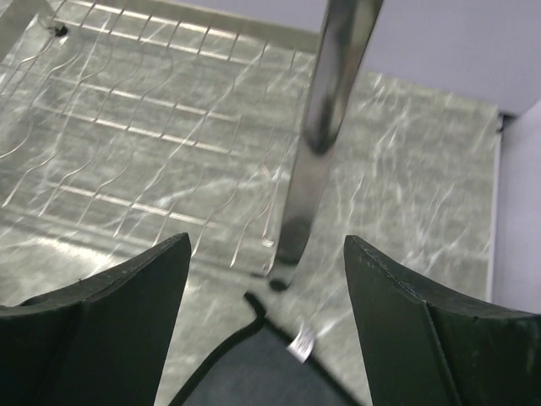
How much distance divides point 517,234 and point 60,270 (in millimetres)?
500

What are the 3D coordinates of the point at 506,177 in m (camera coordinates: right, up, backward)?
(0.295, 0.031, -0.423)

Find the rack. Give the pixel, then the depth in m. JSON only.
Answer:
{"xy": [336, 76], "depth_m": 0.142}

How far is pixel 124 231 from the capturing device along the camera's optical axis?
36.1cm

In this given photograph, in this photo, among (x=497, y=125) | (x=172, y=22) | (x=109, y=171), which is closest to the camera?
(x=109, y=171)

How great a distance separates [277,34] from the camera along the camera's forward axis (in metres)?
0.460

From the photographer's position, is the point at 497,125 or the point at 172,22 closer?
the point at 497,125

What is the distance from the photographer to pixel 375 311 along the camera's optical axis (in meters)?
0.100

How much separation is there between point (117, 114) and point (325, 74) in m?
0.357

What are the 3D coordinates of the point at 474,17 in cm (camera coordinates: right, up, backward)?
(21.5, 20.0, -35.8)

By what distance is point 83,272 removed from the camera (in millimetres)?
342

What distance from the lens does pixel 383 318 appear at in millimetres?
93

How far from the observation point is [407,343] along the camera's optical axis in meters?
0.076

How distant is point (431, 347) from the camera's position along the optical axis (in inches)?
2.49

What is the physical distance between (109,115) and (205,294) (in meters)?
0.258

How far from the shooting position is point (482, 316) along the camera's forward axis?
56 mm

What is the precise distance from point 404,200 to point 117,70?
0.407 m
